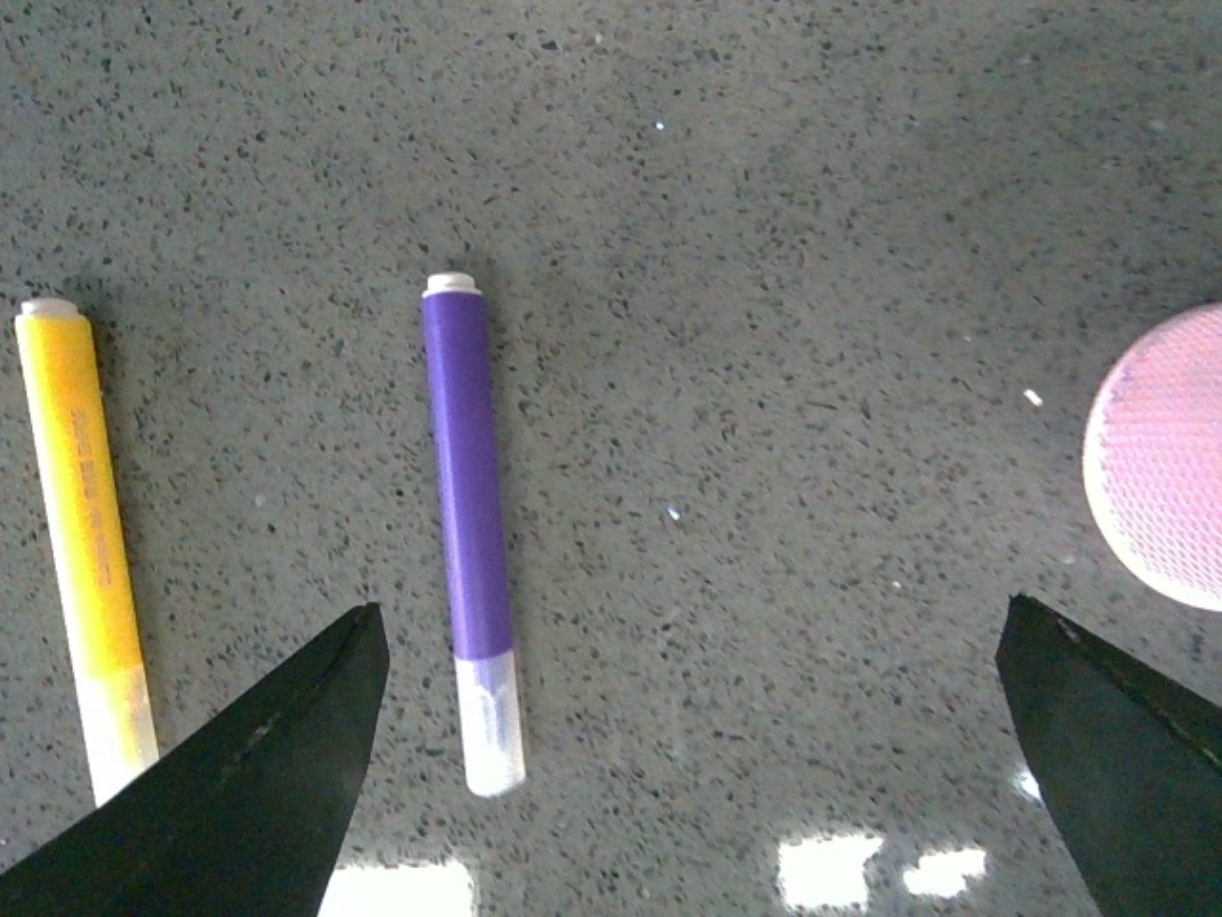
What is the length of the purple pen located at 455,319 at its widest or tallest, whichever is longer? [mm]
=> 132 millimetres.
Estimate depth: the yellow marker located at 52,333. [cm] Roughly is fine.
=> 19 centimetres.
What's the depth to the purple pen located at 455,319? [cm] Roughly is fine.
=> 19 centimetres.
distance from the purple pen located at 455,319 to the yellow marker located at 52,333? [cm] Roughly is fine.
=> 10 centimetres.
